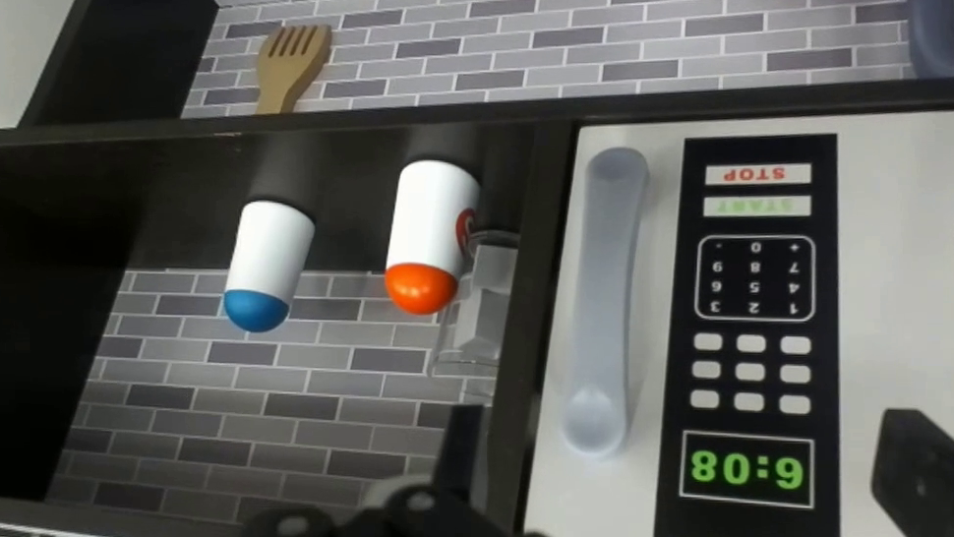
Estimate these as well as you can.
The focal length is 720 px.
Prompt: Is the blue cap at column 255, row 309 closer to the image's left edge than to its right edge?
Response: Yes.

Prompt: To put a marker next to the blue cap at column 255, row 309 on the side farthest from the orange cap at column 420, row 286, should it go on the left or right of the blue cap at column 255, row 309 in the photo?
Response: Left.

